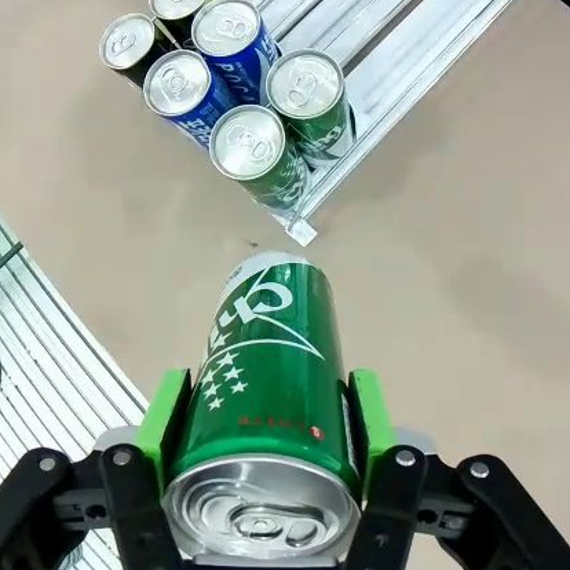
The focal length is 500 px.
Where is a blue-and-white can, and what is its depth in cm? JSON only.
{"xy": [230, 36], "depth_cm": 32.8}
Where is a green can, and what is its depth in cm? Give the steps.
Pixel: (252, 150)
Endpoints: (241, 184), (284, 127)
Span in pixels = sqrt((284 - 241)^2 + (184 - 127)^2) = 71 px
Real span: about 4.7 cm
Distance = focal length * real span / span in pixels = 500 * 4.7 / 71 = 33.1 cm
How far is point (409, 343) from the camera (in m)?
0.42
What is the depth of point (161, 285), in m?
0.48
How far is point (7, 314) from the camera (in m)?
0.69
